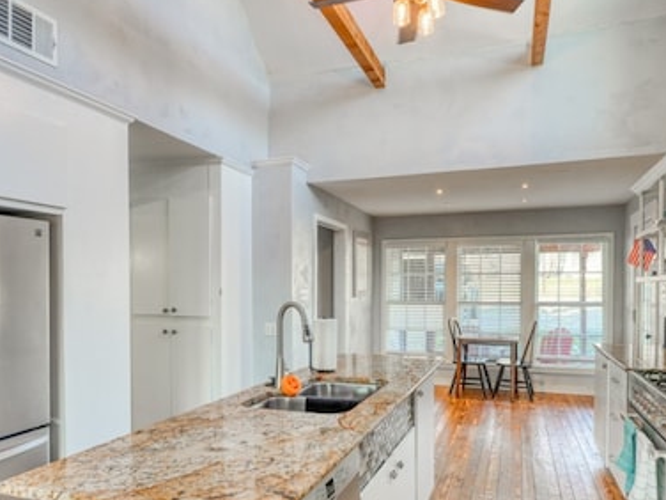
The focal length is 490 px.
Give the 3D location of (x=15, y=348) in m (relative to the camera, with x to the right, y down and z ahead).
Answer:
(-1.49, 0.47, 2.35)

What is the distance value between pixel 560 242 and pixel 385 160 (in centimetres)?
320

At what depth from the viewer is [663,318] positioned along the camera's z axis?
12.8ft

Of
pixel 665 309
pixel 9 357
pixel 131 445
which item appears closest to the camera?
pixel 131 445

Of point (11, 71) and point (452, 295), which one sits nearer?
point (11, 71)

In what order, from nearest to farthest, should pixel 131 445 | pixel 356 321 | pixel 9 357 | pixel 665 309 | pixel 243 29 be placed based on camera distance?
pixel 131 445 → pixel 9 357 → pixel 665 309 → pixel 243 29 → pixel 356 321

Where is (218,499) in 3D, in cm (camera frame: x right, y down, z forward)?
(-26, 57, 108)

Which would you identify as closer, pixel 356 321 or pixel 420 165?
pixel 420 165

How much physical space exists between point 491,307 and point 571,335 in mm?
1077

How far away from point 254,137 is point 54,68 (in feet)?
7.20

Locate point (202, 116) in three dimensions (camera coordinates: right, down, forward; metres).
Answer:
(-1.00, -1.02, 4.00)

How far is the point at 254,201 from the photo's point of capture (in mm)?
4713

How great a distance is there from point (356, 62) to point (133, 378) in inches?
133

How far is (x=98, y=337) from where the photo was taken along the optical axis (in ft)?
9.28

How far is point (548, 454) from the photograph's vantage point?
12.7 feet

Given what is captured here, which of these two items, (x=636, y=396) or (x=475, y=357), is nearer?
(x=636, y=396)

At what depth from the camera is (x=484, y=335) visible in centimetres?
674

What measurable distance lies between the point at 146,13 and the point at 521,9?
9.26 feet

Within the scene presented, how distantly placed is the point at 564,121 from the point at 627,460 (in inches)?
109

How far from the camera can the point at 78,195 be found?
108 inches

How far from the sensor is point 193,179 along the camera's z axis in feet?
13.9

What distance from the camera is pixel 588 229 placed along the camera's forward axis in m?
6.33

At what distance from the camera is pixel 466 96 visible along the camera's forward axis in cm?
443
